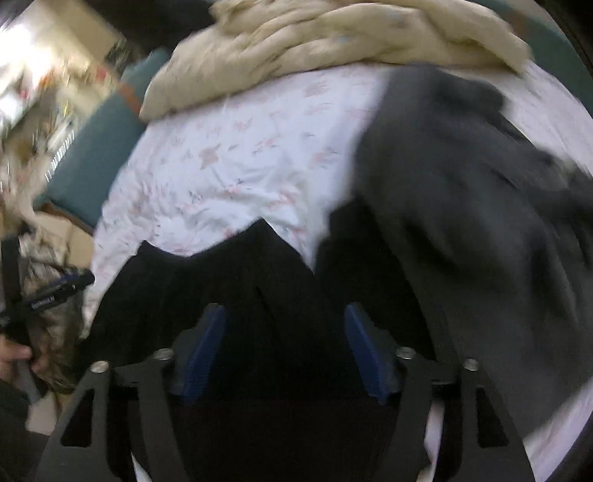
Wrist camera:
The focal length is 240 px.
please estimate depth for point [177, 83]
Answer in inches. Roughly is fine. -> 20
how far away is point [181, 236] from the camera in this shot
Answer in inches. Roughly is fine. -> 16
Estimate, in the real 3D scene, the distance from point [289, 127] to point [345, 105]. Answer in inches. Roughly is fine. -> 5
If you measured straight from point [177, 83] to point [113, 258] with a ruler, what would you get, in inches? Roughly is fine. -> 20
